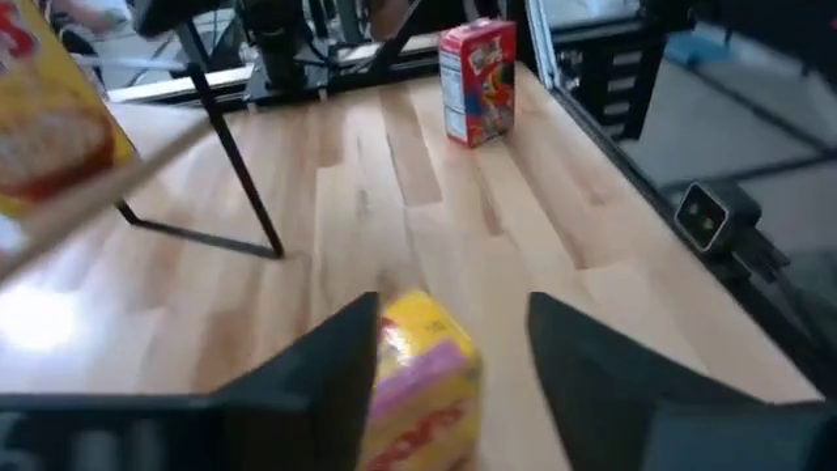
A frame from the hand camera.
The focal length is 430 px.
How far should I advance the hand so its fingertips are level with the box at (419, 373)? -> 33 mm
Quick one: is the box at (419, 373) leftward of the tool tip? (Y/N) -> Y
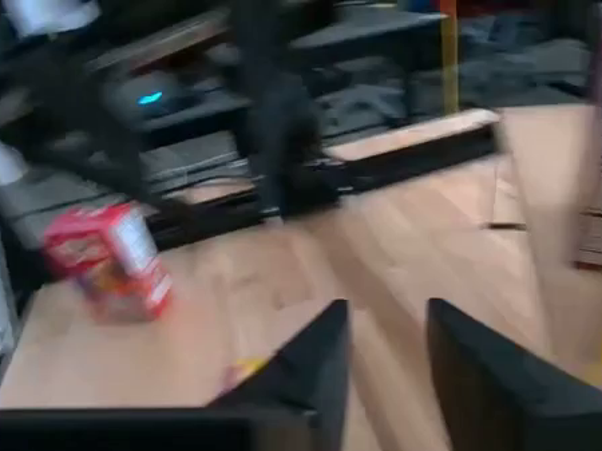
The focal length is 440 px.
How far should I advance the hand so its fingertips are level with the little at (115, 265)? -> 299 mm
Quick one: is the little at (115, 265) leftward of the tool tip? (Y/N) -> Y
